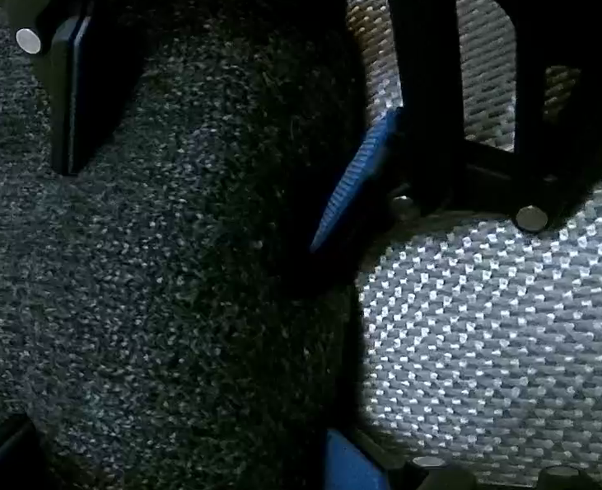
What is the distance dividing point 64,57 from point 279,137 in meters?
0.05

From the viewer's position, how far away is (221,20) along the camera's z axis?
0.430ft

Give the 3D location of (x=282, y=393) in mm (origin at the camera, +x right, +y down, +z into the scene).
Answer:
(-3, 30, 123)

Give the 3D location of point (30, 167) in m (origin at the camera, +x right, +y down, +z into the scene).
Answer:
(-0.063, -0.019, 0.133)

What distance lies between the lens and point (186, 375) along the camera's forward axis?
4.57 inches

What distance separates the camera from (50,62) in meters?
0.11

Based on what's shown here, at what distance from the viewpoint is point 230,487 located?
0.12 m

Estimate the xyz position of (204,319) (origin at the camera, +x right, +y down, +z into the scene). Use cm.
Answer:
(-1.9, 1.5, 11.9)

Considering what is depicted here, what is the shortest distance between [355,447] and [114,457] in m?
0.05

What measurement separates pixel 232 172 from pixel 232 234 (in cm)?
1.3

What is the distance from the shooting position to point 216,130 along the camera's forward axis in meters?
0.13

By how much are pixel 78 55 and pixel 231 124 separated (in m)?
0.04

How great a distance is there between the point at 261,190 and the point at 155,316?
1.37 inches

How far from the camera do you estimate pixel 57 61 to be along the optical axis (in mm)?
111

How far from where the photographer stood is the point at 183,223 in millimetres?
124

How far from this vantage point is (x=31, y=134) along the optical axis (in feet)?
0.44

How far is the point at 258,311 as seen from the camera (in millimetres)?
125
